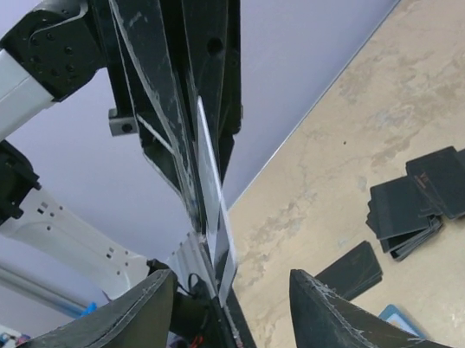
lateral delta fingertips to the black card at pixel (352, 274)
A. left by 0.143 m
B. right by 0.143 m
B. right by 0.143 m
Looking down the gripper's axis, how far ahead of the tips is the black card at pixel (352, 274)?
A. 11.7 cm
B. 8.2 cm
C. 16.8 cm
C. 16.8 cm
